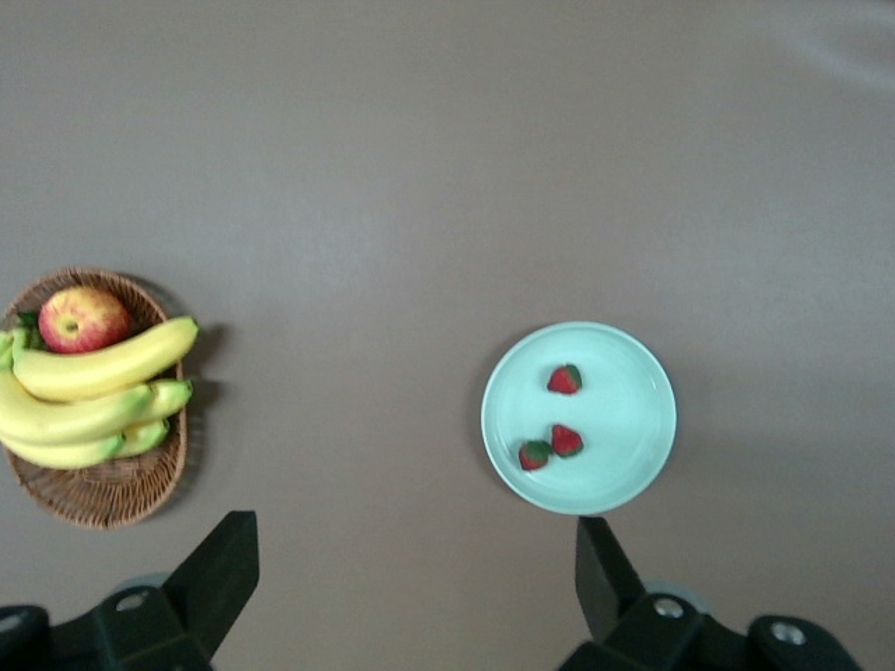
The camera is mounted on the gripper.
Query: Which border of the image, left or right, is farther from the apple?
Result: Right
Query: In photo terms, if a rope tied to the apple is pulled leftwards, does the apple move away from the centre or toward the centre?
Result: Away from the centre
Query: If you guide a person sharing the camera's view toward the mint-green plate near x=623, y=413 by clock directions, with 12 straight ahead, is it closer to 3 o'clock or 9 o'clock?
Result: 3 o'clock
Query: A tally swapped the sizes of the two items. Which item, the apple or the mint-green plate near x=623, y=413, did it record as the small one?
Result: The mint-green plate
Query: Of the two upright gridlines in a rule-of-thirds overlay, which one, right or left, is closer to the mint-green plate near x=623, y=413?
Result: Right
